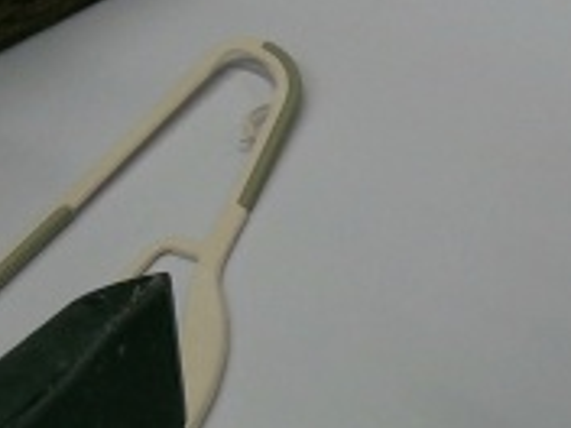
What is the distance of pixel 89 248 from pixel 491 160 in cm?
16.9

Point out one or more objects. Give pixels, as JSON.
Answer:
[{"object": "hanger", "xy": [254, 163]}]

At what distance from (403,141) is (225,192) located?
0.080m

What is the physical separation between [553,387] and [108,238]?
0.621 feet

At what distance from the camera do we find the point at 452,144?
30.1 centimetres

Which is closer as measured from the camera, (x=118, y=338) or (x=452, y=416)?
(x=118, y=338)

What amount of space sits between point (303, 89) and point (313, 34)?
0.056 m

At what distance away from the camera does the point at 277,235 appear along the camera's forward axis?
0.285 m

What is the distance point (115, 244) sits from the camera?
11.95 inches

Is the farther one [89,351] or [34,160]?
[34,160]

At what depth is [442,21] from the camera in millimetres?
382

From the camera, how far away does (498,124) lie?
0.304 m

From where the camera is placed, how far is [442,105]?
0.323m

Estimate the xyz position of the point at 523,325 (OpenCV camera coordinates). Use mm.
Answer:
(79, 37, 222)

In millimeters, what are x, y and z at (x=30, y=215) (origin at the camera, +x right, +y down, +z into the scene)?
(-107, 1, 332)

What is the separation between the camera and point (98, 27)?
1.517 ft

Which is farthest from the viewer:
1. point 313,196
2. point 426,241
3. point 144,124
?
point 144,124

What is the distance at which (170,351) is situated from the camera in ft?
0.307
